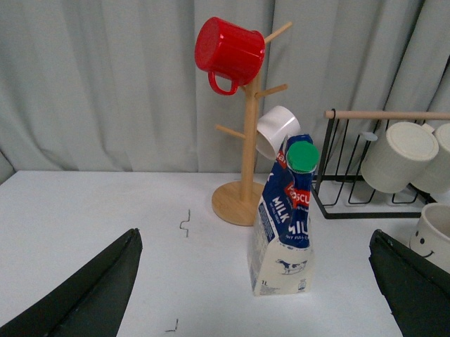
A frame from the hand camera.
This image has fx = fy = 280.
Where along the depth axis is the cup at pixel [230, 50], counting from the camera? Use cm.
34.9 cm
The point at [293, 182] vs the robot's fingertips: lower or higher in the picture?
higher
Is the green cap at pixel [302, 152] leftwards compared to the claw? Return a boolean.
false
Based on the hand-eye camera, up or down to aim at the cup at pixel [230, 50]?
up
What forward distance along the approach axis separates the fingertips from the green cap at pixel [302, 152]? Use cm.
17.6 cm
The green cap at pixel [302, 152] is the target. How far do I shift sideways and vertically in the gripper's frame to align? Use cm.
right by 6.9 cm, down by 5.3 cm
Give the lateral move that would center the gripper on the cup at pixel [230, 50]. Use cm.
left by 0.2 cm
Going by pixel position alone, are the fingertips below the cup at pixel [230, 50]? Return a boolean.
true
